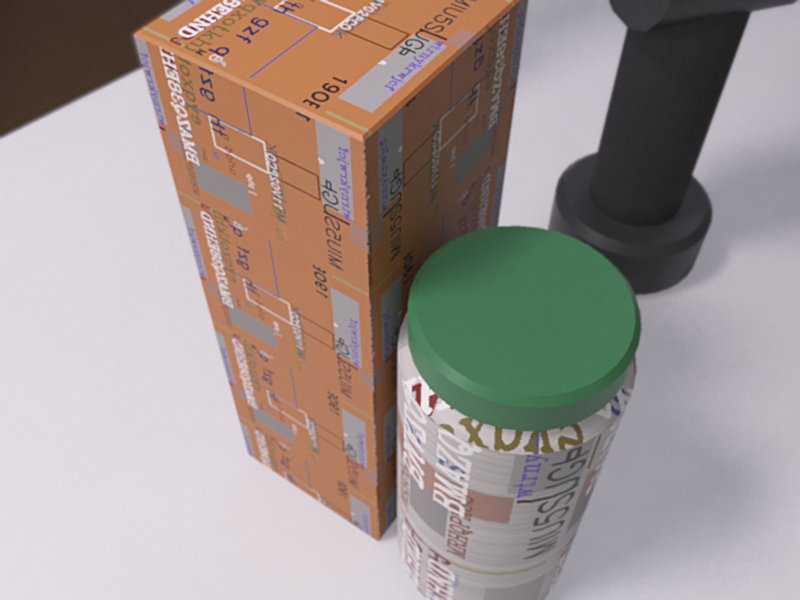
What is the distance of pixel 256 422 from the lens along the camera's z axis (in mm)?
326

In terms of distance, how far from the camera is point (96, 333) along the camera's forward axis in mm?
399

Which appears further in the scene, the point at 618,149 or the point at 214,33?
the point at 618,149

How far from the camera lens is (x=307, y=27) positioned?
0.663 ft

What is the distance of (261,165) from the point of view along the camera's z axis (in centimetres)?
20.6

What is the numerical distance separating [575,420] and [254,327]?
0.110m

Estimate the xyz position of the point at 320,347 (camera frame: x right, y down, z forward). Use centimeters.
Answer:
(-2.4, 1.4, 25.1)

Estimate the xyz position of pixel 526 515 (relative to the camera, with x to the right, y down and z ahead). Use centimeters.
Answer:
(3.6, 6.1, 24.1)

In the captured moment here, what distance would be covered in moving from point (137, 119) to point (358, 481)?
0.970 feet

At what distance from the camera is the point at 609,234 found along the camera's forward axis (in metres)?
0.393

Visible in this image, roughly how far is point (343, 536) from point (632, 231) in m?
0.191

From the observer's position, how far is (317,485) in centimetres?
33.2

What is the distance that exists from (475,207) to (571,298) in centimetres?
4.8

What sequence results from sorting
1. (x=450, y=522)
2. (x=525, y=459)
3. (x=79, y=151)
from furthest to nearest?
(x=79, y=151) → (x=450, y=522) → (x=525, y=459)

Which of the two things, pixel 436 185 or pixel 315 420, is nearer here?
pixel 436 185

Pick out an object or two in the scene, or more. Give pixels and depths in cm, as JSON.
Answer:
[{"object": "box", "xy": [329, 203], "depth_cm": 19.9}]

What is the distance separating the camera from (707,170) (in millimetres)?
473

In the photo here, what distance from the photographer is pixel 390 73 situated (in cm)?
19.1
